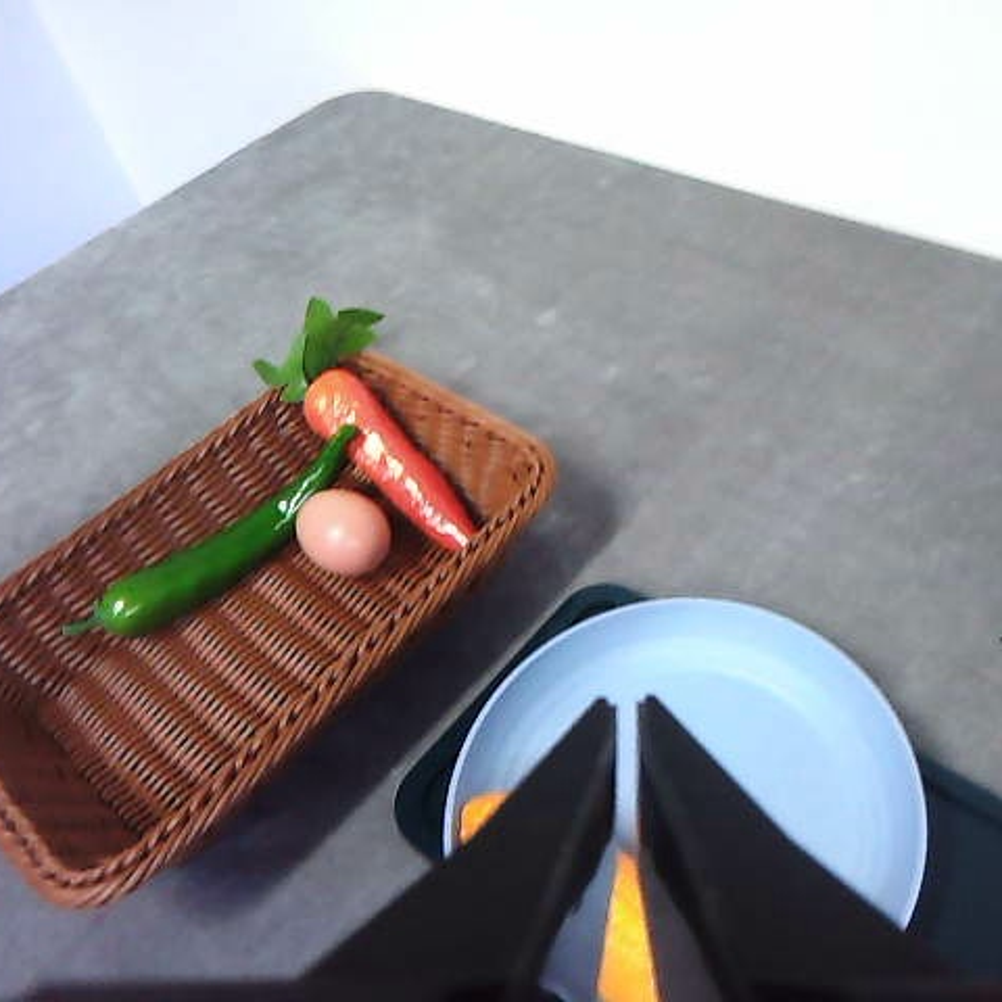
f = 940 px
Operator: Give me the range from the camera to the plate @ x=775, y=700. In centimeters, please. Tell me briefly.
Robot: In camera coordinates, the plate @ x=775, y=700 has a depth of 44.1 centimeters.
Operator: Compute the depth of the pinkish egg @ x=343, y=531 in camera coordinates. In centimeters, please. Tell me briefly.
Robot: From where the picture was taken, the pinkish egg @ x=343, y=531 is about 49.5 centimeters away.
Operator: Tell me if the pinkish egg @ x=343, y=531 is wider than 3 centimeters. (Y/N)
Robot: Y.
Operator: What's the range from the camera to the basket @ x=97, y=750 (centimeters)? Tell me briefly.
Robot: The distance between the lens and the basket @ x=97, y=750 is 46.5 centimeters.
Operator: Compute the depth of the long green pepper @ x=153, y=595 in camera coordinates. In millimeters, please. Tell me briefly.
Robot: The distance between the lens and the long green pepper @ x=153, y=595 is 489 millimeters.
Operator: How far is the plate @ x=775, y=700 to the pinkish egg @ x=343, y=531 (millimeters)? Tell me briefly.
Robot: The plate @ x=775, y=700 and the pinkish egg @ x=343, y=531 are 238 millimeters apart.
